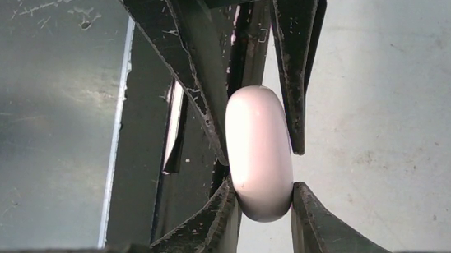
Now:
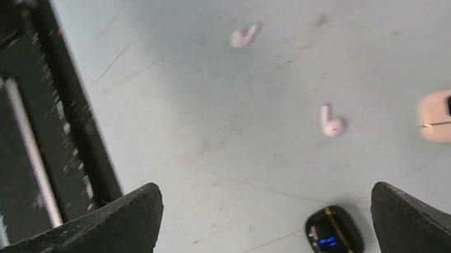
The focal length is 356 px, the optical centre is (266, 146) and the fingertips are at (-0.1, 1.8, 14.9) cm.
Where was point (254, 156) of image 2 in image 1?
[411, 204]
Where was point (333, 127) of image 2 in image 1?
out of view
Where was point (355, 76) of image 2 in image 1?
out of view
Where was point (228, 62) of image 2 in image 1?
out of view
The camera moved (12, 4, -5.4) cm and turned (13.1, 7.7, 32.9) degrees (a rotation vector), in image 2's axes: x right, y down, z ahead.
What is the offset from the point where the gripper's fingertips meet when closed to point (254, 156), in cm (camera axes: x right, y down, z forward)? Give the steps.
Same point in image 1: (411, 204)
Lens distortion: small
Without the rotation = (411, 204) rotated by (-13.1, -7.7, -32.9) degrees = (395, 206)
Disparity in x = 395 - 254 = 141 px
Pixels from centre = 395 - 266 = 129 px
Depth = (focal length * move right - pixels from centre * move ahead) / disparity = (356 * 12 - 129 * (-5.4)) / 141 = (4272 - (-696.6)) / 141 = 4968.6 / 141 = 35.2 cm
Right of the camera = (x - centre x) * depth / focal length = (254 - 266) * 35.2 / 356 = -1.2 cm
Down from the camera = (y - centre y) * depth / focal length = (156 - 146) * 35.2 / 356 = 1.0 cm
From the fingertips = (right, down, depth) - fingertips = (-1.2, 1.0, 35.2) - (-0.1, 1.8, 14.9) = (-1.1, -0.8, 20.3) cm
If I closed now, would that point be between the fingertips? no
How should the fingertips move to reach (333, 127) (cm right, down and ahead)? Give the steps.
Same point in image 1: out of view, so can't triangulate
Depth by eye ~ 32.8 cm
Right of the camera = (x - centre x) * depth / focal length = (333 - 266) * 32.8 / 356 = 6.2 cm
Down from the camera = (y - centre y) * depth / focal length = (127 - 146) * 32.8 / 356 = -1.8 cm
From the fingertips = (right, down, depth) - fingertips = (6.2, -1.8, 32.8) - (-0.1, 1.8, 14.9) = (6.3, -3.6, 17.9) cm
If I closed now, would that point be between the fingertips? no
